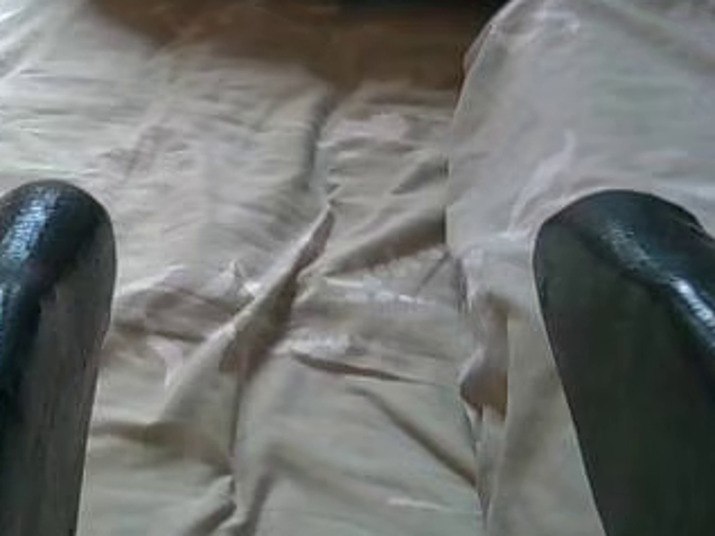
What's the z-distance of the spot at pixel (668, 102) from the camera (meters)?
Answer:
Estimated at 0.549 meters.
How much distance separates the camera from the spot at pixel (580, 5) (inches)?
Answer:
Roughly 25.2 inches.
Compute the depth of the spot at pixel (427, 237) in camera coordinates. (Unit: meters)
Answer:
The depth is 0.612 meters.
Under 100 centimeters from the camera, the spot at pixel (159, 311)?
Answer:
yes
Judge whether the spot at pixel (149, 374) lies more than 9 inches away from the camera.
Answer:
yes
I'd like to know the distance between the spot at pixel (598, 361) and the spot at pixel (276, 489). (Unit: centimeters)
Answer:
I get 39.5 centimeters.
